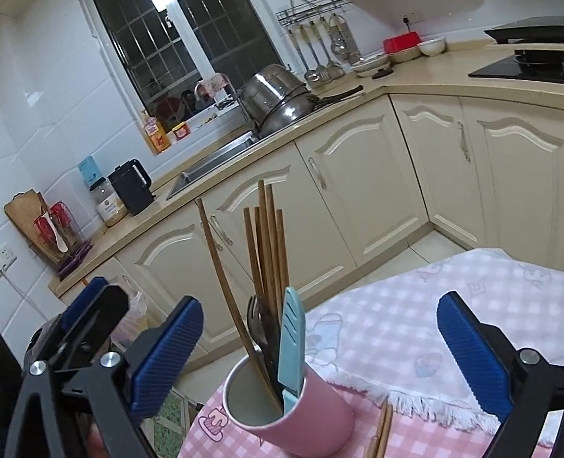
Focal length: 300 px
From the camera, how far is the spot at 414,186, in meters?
1.245 m
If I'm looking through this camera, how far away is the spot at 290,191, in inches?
44.6 in
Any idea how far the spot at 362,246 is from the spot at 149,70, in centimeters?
148.5 cm
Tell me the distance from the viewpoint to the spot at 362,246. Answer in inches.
51.9 in
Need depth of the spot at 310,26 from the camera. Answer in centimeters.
136.0 cm
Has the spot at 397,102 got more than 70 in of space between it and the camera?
no
